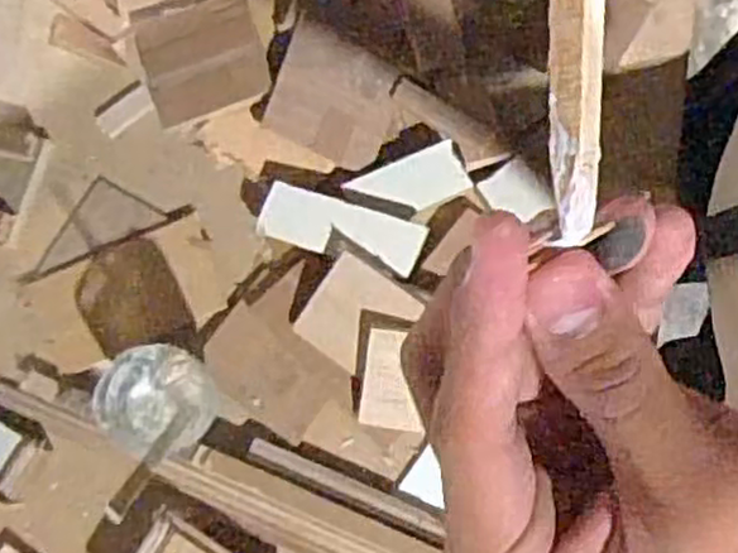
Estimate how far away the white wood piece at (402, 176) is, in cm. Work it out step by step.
Edge pixels: (341, 188), (451, 140)
Real size ≈ 8.3 cm
Size in the image = sqrt((451 - 341)^2 + (188 - 140)^2) = 120 px
Focal length ≈ 870 px
Depth = focal length * real size / size in the image = 870 * 8.3 / 120 = 60.2 cm
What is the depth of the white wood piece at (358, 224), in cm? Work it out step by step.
Edge pixels: (262, 206), (420, 254)
Real size ≈ 11.2 cm
Size in the image = sqrt((420 - 262)^2 + (254 - 206)^2) = 165 px
Depth = focal length * real size / size in the image = 870 * 11.2 / 165 = 59.1 cm
